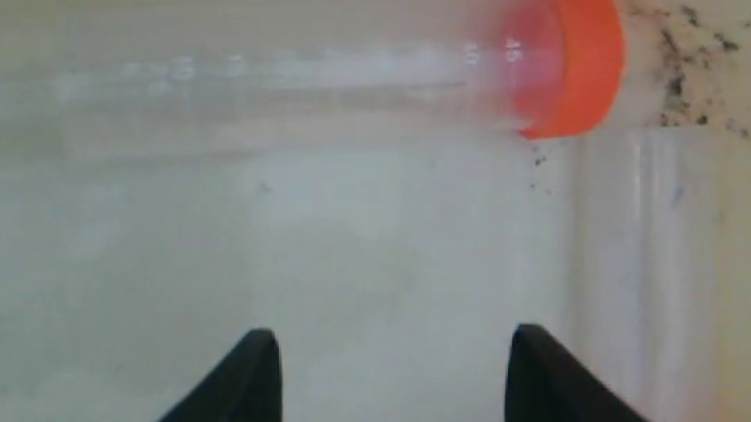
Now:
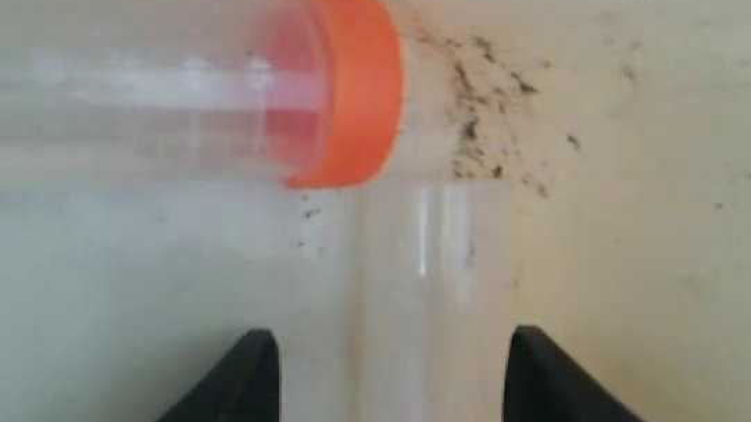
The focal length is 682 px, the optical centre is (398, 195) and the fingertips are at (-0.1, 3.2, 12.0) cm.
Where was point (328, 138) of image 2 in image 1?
[559, 97]
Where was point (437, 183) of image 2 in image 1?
[648, 136]
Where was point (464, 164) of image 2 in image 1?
[670, 116]
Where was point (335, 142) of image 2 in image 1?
[565, 100]
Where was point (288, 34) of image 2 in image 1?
[527, 19]
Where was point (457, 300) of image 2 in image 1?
[666, 236]
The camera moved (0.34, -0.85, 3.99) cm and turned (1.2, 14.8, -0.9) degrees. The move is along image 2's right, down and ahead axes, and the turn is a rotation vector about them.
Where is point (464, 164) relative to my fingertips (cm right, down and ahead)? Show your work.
In image 1: (670, 116)
Lens distortion: small
Without the rotation = (670, 116) rotated by (-1.2, -14.8, 0.9) degrees = (482, 138)
Parallax in y = 138 − 164 = -26 px
Pixels from centre = 138 − 195 = -57 px
Depth = (focal length × move down − pixels from centre × move ahead) ÷ parallax = (682 × (-0.85) − (-57) × 3.99) ÷ (-26) = (-579.7 − (-227.43)) ÷ (-26) = -352.27 ÷ (-26) = 13.5 cm
Right of the camera = (x − centre x) × depth ÷ focal length = (464 − 398) × 13.5 ÷ 682 = 1.3 cm
Down from the camera = (y − centre y) × depth ÷ focal length = (164 − 195) × 13.5 ÷ 682 = -0.6 cm
From the fingertips = (right, down, depth) − fingertips = (1.3, -0.6, 13.5) − (-0.1, 3.2, 12.0) = (1.4, -3.8, 1.5) cm
Is that point where the fingertips would close? no
